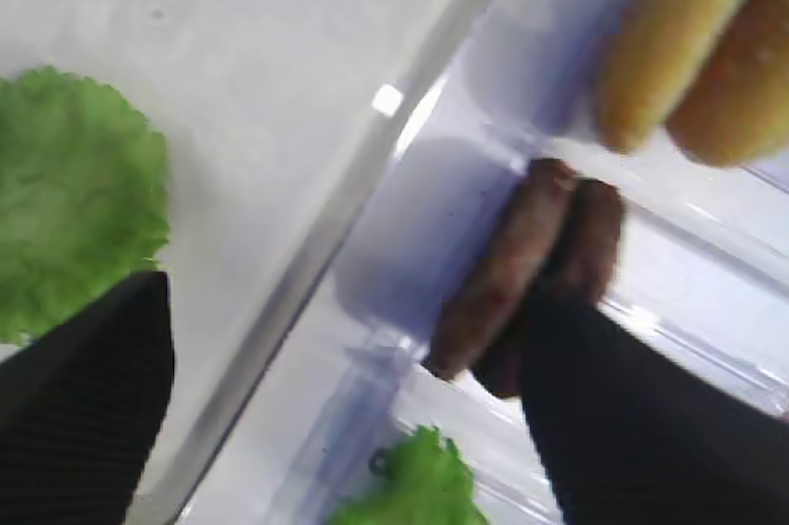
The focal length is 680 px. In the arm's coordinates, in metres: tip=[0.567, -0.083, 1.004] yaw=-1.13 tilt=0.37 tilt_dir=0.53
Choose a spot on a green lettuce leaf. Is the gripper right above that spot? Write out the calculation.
Green lettuce leaf: pixel (38, 170)
Where the gripper would land: (366, 221)
Gap right in the image ~ -0.134 m
Gap up in the image ~ 0.022 m
Image right, in the arm's axes = (cos(yaw), sin(yaw)) = (cos(-1.13), sin(-1.13)) = (0.427, -0.904)
Image up, in the arm's axes = (-sin(yaw), cos(yaw)) = (0.904, 0.427)
Move = gap right * image right + gap up * image up = -0.134 * (0.427, -0.904) + 0.022 * (0.904, 0.427) = (-0.037, 0.131) m
Goal = tip + move = (0.567, -0.083) + (-0.037, 0.131) = (0.530, 0.048) m
Length of the move = sqrt((-0.037)**2 + 0.131**2) = 0.136 m
Lined up (within 0.02 m)? 0.136 >= 0.02, so no
